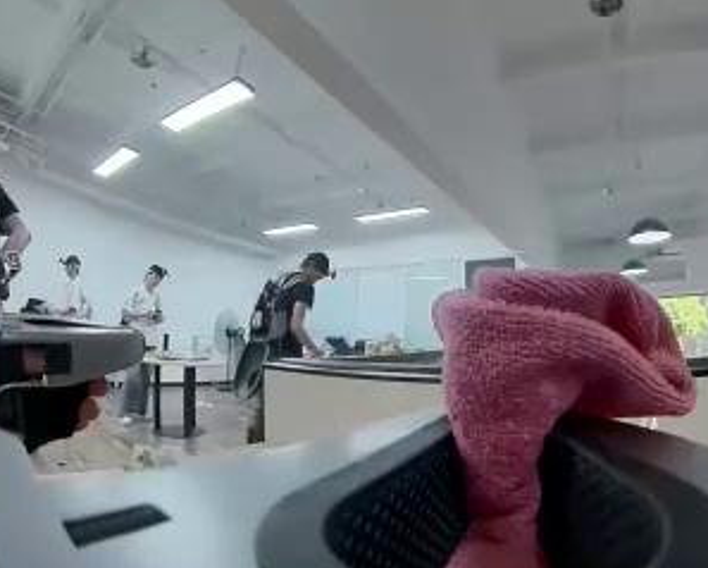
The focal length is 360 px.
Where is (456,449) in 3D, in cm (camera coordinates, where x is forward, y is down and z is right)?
(9.0, 4.4, 2.4)

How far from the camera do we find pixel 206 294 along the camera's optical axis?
6.238 metres

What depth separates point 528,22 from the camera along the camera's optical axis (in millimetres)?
2245

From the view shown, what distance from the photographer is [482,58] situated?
260.9cm

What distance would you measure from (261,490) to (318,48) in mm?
1539

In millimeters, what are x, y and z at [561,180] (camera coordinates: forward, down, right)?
(4220, -1430, 2758)

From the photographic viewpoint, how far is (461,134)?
2.299m

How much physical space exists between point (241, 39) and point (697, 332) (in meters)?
7.140

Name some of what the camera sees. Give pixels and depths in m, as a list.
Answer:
- pink cloth (542,352): 0.076 m

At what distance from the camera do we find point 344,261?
6565 millimetres

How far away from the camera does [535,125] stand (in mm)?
3364

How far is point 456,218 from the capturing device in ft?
17.558

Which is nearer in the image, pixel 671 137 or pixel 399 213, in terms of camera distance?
pixel 671 137

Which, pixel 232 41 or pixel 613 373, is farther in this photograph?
pixel 232 41

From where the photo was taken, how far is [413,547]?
0.263 ft

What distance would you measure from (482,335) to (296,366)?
111.7 cm

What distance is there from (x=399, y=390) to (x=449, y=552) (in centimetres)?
85.3

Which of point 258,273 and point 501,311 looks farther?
point 258,273
